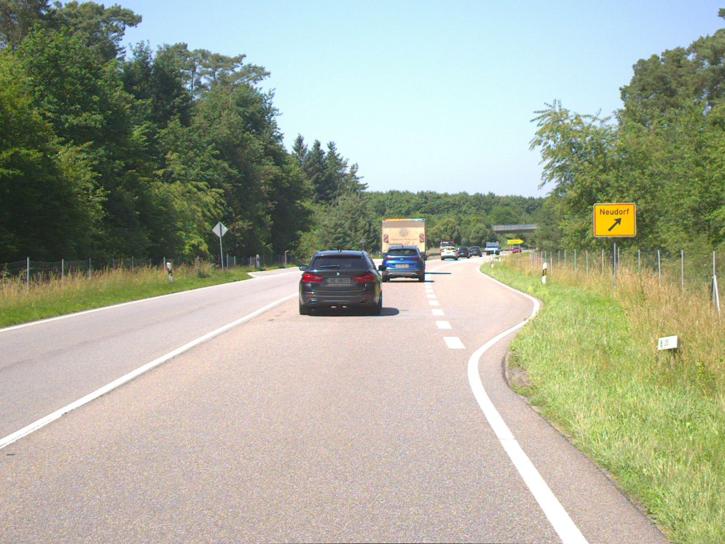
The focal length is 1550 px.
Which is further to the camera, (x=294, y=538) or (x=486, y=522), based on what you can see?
(x=486, y=522)

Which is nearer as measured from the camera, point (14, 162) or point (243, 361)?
point (243, 361)

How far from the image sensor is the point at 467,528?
27.9 feet

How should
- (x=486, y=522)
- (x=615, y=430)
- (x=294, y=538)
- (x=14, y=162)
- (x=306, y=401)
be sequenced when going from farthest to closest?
(x=14, y=162), (x=306, y=401), (x=615, y=430), (x=486, y=522), (x=294, y=538)

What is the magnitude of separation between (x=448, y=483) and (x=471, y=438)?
242cm

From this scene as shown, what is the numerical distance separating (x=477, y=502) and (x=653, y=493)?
3.91 ft

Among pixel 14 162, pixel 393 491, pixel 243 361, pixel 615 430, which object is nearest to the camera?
pixel 393 491

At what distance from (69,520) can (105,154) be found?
62176 millimetres

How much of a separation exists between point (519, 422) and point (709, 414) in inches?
64.8

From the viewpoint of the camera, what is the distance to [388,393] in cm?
1635

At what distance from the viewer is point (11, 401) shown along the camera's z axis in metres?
15.0

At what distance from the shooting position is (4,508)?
910 cm

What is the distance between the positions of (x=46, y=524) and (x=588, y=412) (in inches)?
247

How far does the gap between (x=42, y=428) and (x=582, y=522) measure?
5.78m

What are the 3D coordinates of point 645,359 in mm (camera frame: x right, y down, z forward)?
(3706, 1136, 20273)

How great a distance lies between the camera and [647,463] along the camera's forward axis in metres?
10.6

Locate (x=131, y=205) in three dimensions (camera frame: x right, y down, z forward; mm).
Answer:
(-10854, -3112, 73153)

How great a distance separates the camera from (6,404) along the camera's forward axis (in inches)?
584

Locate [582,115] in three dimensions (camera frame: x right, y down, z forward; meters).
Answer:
(10.24, -7.24, 72.25)

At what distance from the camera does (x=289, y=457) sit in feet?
36.9

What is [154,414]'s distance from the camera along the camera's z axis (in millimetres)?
14175

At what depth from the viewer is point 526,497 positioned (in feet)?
31.2
